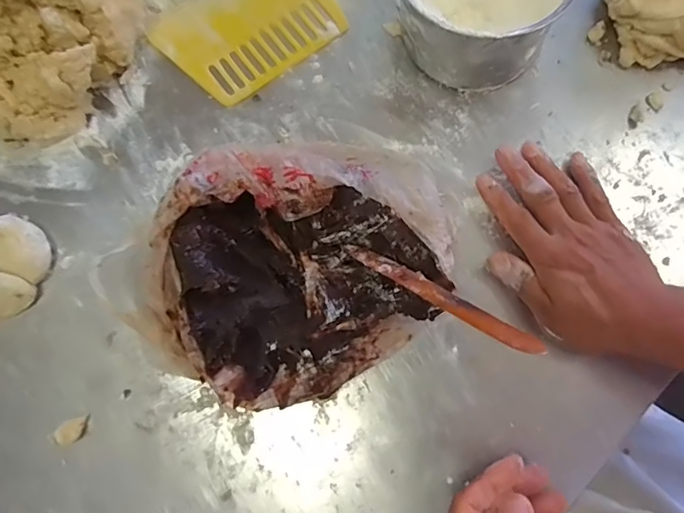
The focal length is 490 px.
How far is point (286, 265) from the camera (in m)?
0.346
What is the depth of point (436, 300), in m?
0.337
